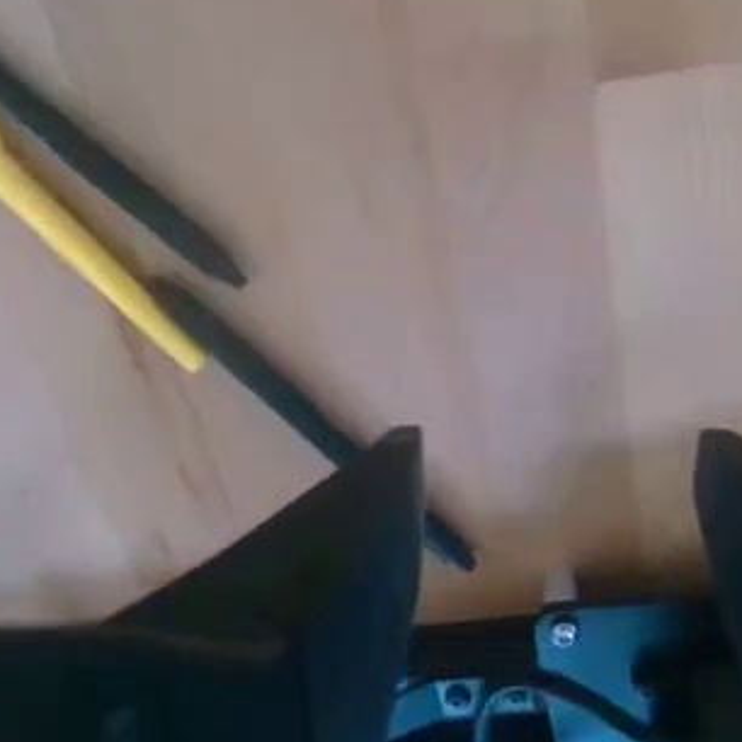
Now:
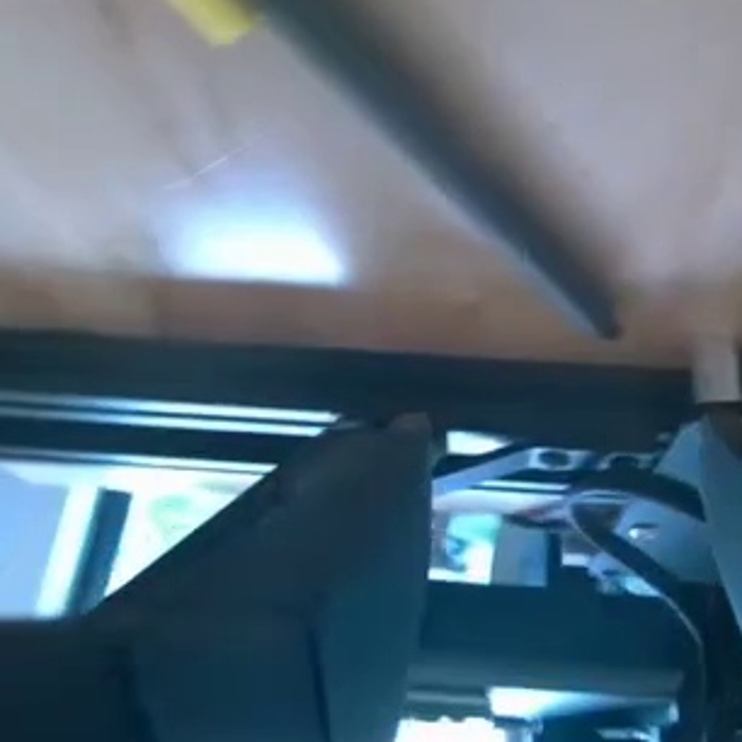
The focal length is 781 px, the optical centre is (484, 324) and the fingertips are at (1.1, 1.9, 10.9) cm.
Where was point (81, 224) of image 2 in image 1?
[122, 535]
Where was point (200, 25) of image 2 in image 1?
[180, 361]
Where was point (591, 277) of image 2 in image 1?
[439, 518]
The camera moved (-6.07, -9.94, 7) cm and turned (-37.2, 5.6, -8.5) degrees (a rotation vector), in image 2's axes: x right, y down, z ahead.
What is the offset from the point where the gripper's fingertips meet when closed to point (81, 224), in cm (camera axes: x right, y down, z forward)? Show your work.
Match in image 1: (122, 535)
Lens distortion: small
With the camera's turn undone = (122, 535) rotated by (37.2, -5.6, 8.5) degrees = (5, -67)
Parallax in y = -67 - 224 = -291 px
Pixels from centre = -67 - 324 = -391 px
Depth = (focal length × move down - pixels from centre × move ahead) / parallax = (781 × (-9.94) - (-391) × 7) / (-291) = (-7763.14 - (-2737)) / (-291) = -5026.14 / (-291) = 17.3 cm
Right of the camera = (x - centre x) × depth / focal length = (81 - 484) × 17.3 / 781 = -8.9 cm
Down from the camera = (y - centre y) × depth / focal length = (224 - 324) × 17.3 / 781 = -2.2 cm
Offset = (right, down, depth) - fingertips = (-8.9, -2.2, 17.3) - (1.1, 1.9, 10.9) = (-10.0, -4.1, 6.4) cm
Between the fingers? no
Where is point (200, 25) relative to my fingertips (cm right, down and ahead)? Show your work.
Match in image 1: (180, 361)
Lens distortion: small
With the camera's turn undone = (180, 361) rotated by (37.2, -5.6, 8.5) degrees = (41, -300)
Parallax in y = -300 - 25 = -325 px
Pixels from centre = -300 - 324 = -624 px
Depth = (focal length × move down - pixels from centre × move ahead) / parallax = (781 × (-9.94) - (-624) × 7) / (-325) = (-7763.14 - (-4368)) / (-325) = -3395.14 / (-325) = 10.4 cm
Right of the camera = (x - centre x) × depth / focal length = (200 - 484) × 10.4 / 781 = -3.8 cm
Down from the camera = (y - centre y) × depth / focal length = (25 - 324) × 10.4 / 781 = -4.0 cm
Offset = (right, down, depth) - fingertips = (-3.8, -4.0, 10.4) - (1.1, 1.9, 10.9) = (-4.9, -5.9, -0.5) cm
Between the fingers? no
